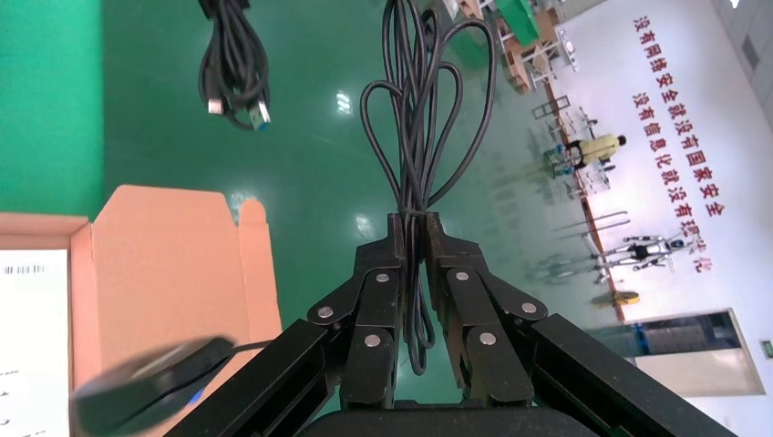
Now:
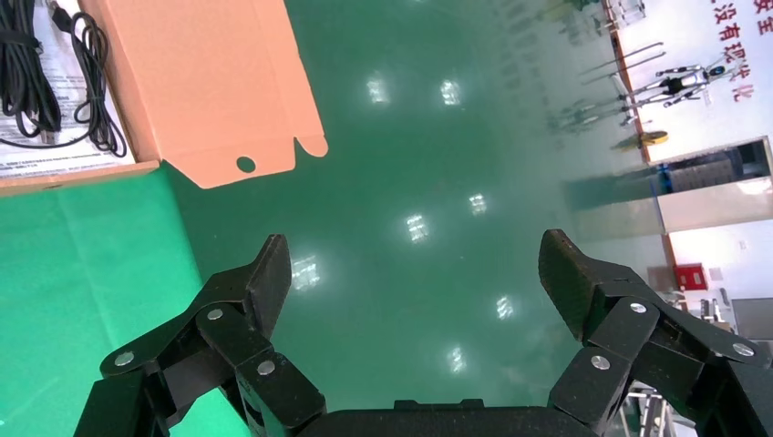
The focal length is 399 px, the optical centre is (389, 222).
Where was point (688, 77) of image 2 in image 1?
[652, 246]
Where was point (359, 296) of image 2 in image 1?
out of view
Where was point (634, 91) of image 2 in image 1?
[605, 252]
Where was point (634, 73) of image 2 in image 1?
[604, 235]
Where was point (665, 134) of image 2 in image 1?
[637, 295]
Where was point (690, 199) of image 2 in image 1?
[668, 364]
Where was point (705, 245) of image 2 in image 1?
hidden
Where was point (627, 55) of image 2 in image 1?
[596, 218]
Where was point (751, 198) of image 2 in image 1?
[728, 371]
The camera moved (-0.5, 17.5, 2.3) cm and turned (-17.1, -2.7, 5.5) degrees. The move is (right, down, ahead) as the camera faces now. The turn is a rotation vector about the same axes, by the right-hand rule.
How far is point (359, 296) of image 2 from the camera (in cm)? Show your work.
Same point in image 1: out of view, so can't triangulate
Estimated depth ≈ 67.5 cm
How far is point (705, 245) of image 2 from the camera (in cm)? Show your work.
Same point in image 1: hidden, so can't triangulate
Estimated depth ≈ 419.1 cm
